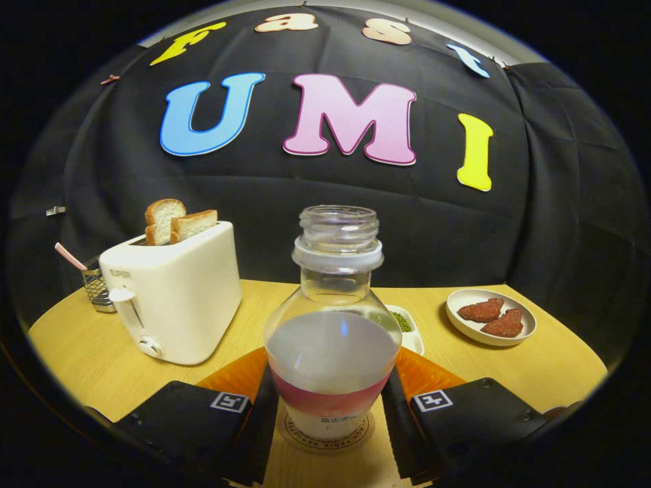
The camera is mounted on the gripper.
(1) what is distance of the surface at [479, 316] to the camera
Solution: about 30.5cm
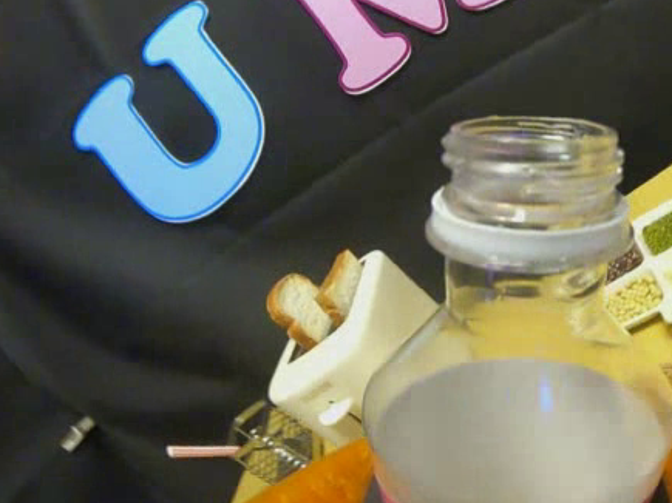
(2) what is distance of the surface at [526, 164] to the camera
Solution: about 7.2cm
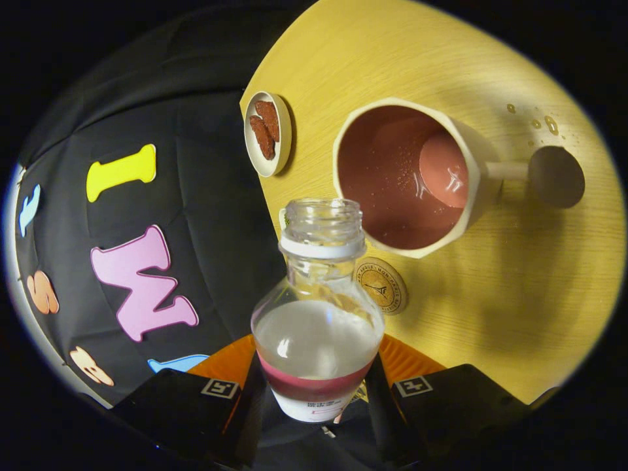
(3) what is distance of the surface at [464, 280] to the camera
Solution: about 16.7cm
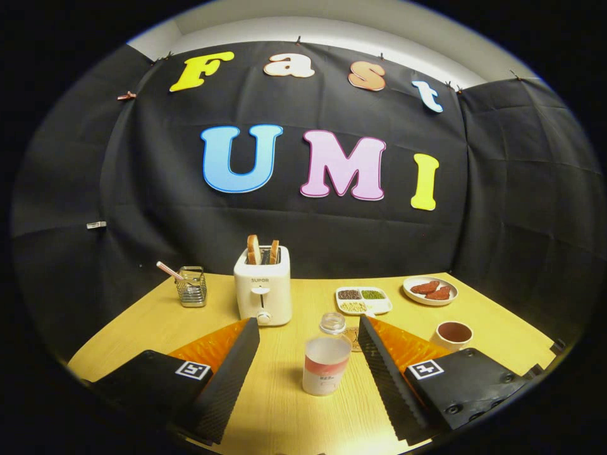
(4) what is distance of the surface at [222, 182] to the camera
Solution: about 69.3cm
